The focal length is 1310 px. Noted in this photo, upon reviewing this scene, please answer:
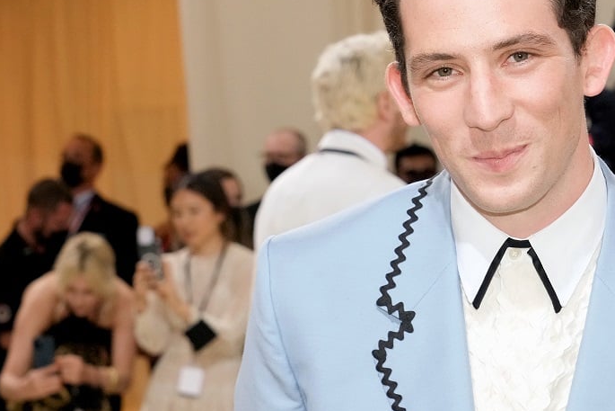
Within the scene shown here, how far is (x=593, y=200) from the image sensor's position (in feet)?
4.63

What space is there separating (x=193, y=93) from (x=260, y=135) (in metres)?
0.33

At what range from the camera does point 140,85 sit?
9.68 metres

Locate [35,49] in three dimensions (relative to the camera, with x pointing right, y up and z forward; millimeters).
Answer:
(-2040, 1166, 10013)

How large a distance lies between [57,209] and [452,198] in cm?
434

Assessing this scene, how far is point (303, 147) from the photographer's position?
5.11 m

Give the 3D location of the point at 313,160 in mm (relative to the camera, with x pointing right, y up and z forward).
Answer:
(16, 110, 3224)

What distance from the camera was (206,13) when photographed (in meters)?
5.46

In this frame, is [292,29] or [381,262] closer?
[381,262]

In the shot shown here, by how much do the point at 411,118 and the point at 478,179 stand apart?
0.14 meters

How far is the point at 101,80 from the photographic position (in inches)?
387

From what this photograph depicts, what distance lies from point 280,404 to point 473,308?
0.23 m

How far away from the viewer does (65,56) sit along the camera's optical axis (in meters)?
9.92

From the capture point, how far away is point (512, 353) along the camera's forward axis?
139 centimetres

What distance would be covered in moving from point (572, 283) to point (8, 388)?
3.54 metres

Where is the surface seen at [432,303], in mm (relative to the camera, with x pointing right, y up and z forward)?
(133, -104, 1393)

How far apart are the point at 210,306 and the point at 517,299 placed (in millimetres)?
3183

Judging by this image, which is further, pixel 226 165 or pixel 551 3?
pixel 226 165

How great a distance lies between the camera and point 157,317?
4.53 meters

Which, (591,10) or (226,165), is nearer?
(591,10)

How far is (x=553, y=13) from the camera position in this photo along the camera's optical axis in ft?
4.27
